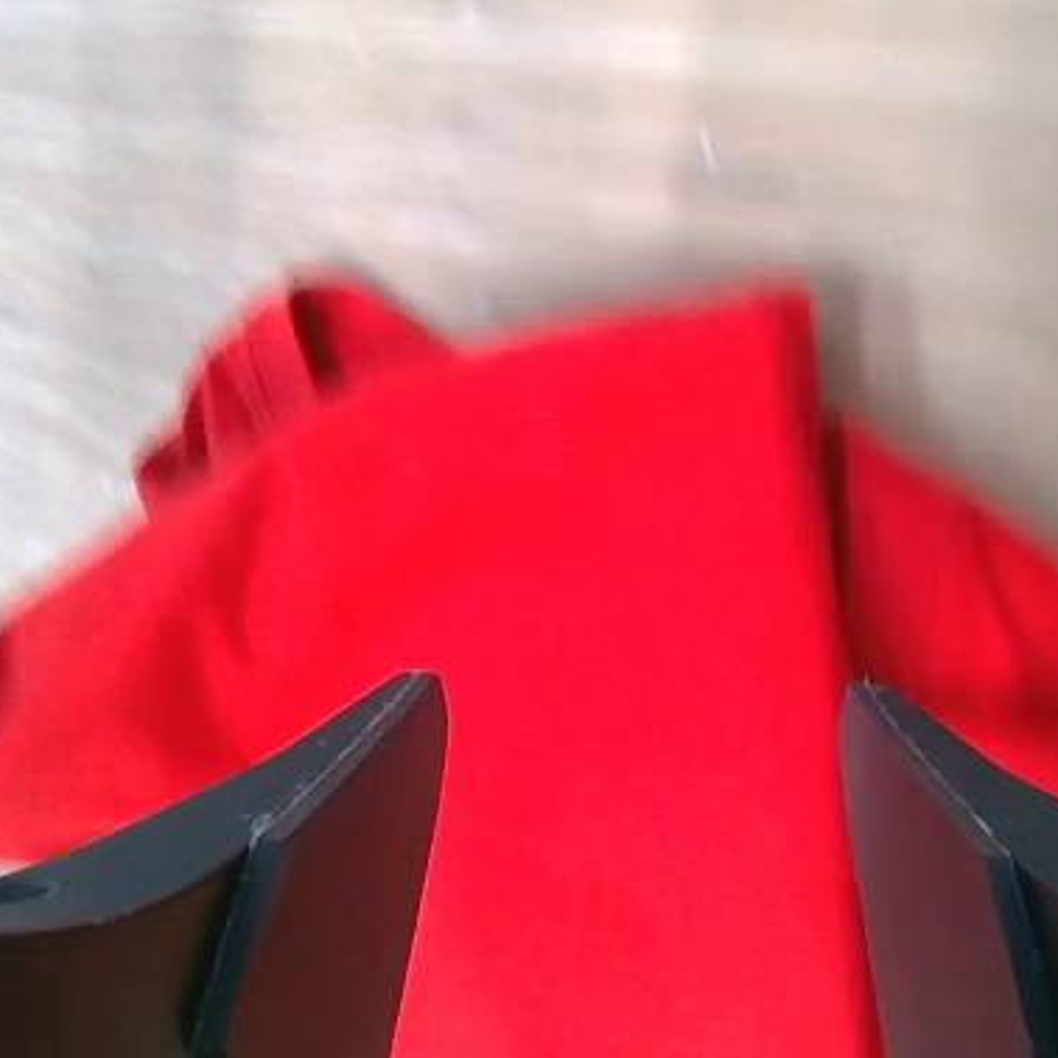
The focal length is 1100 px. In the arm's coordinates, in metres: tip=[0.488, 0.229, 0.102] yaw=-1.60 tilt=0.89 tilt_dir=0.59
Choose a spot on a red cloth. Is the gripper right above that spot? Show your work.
Red cloth: pixel (611, 524)
Where the gripper would land: (830, 619)
Gap right in the picture: about -0.046 m
Gap up in the picture: about 0.013 m
Picture right, in the arm's axes = (cos(yaw), sin(yaw)) = (cos(-1.60), sin(-1.60)) = (-0.029, -1.000)
Picture up, in the arm's axes = (-sin(yaw), cos(yaw)) = (1.000, -0.029)
Move = gap right * picture right + gap up * picture up = -0.046 * (-0.029, -1.000) + 0.013 * (1.000, -0.029) = (0.014, 0.046) m
Goal = tip + move = (0.488, 0.229) + (0.014, 0.046) = (0.502, 0.275) m
Distance to move = sqrt(0.014^2 + 0.046^2) = 0.048 m
Lined up (within 0.02 m)? 0.048 >= 0.02, so no
